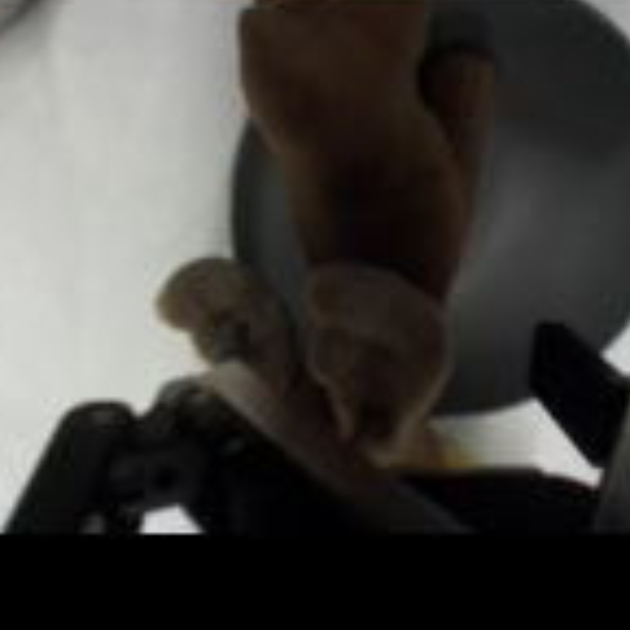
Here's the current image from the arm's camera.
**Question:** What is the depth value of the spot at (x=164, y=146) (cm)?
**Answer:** 24.9cm

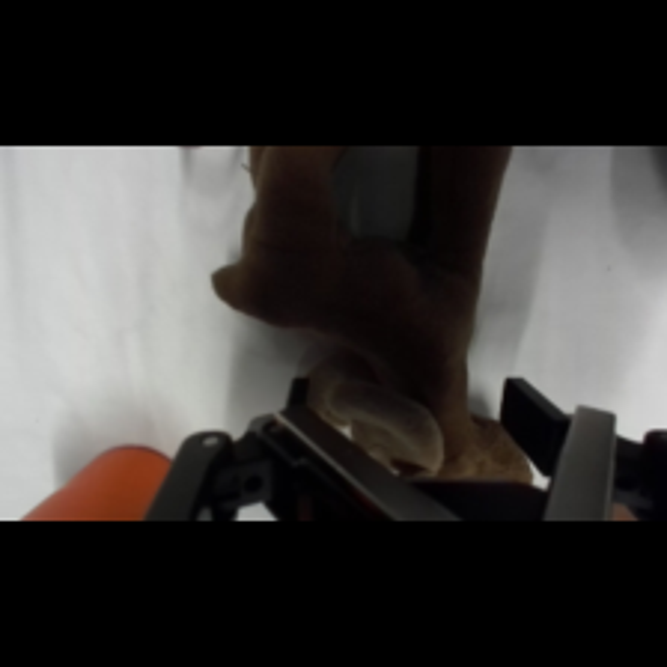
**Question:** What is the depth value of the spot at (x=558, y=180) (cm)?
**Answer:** 18.1cm

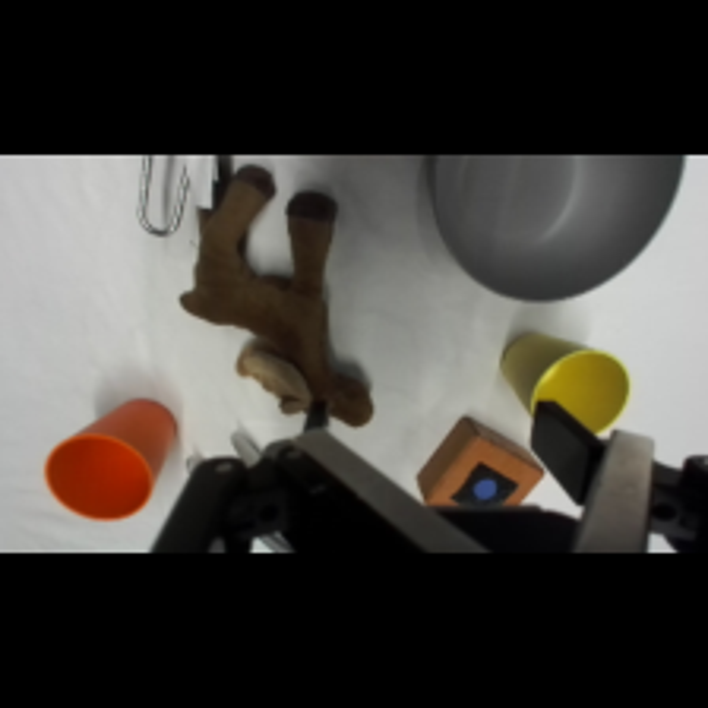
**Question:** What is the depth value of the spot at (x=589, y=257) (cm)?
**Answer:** 30.6cm

